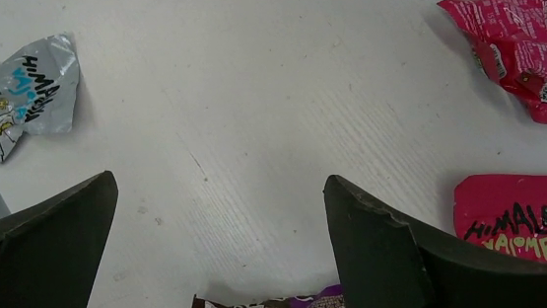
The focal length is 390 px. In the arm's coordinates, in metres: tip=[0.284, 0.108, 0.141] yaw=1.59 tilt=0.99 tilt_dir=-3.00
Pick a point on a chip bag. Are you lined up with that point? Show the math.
Chip bag: at (506, 26)
Spot straight below the gripper: (260, 180)
Offset right in the picture ≈ 0.151 m
Offset up in the picture ≈ 0.091 m
Picture right, in the arm's axes = (cos(yaw), sin(yaw)) = (cos(1.59), sin(1.59)) = (-0.019, 1.000)
Picture up, in the arm's axes = (-sin(yaw), cos(yaw)) = (-1.000, -0.019)
Move = offset right × picture right + offset up × picture up = 0.151 × (-0.019, 1.000) + 0.091 × (-1.000, -0.019) = (-0.094, 0.149) m
Target = tip + move = (0.284, 0.108) + (-0.094, 0.149) = (0.190, 0.257) m
Length of the move = √((-0.094)² + 0.149²) = 0.176 m
Lined up (within 0.02 m)? 0.176 ≥ 0.02, so no
